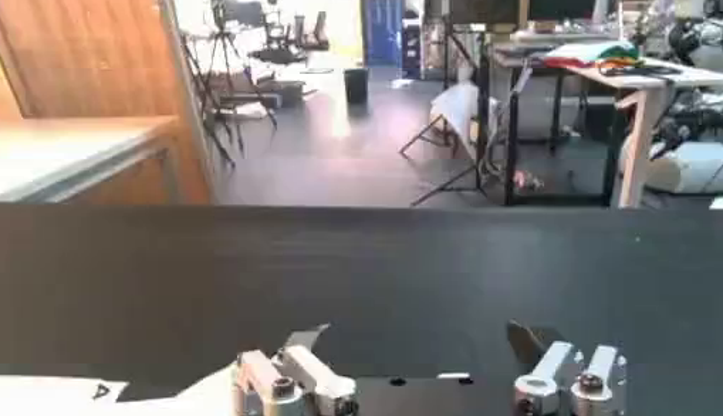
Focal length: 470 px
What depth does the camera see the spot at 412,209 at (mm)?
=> Approx. 613 millimeters.
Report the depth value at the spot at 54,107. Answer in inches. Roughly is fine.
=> Approx. 62 inches.
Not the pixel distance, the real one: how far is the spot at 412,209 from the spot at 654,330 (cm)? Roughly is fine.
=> Approx. 32 centimeters.
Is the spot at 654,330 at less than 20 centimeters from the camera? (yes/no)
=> No.
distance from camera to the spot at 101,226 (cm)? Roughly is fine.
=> Approx. 65 centimeters.
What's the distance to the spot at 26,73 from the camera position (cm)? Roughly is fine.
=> Approx. 153 centimeters.
